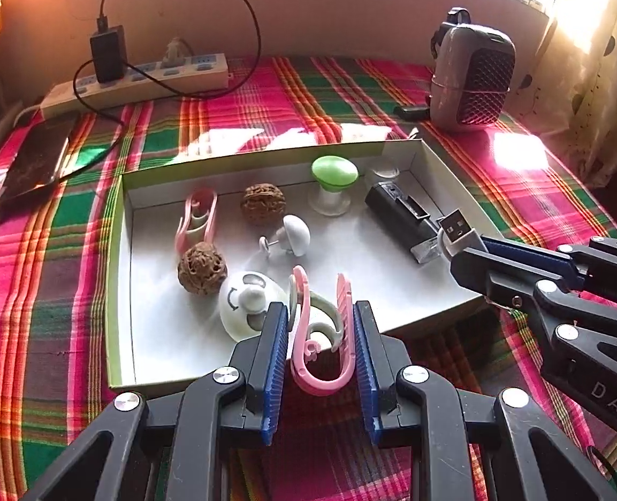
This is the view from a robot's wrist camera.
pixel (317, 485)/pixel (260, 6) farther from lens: pixel (260, 6)
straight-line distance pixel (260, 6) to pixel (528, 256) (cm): 48.2
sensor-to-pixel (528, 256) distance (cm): 12.4
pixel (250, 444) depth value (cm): 7.1
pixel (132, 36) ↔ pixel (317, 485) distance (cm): 55.7
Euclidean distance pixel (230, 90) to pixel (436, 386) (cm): 37.9
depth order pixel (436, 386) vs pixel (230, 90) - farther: pixel (230, 90)
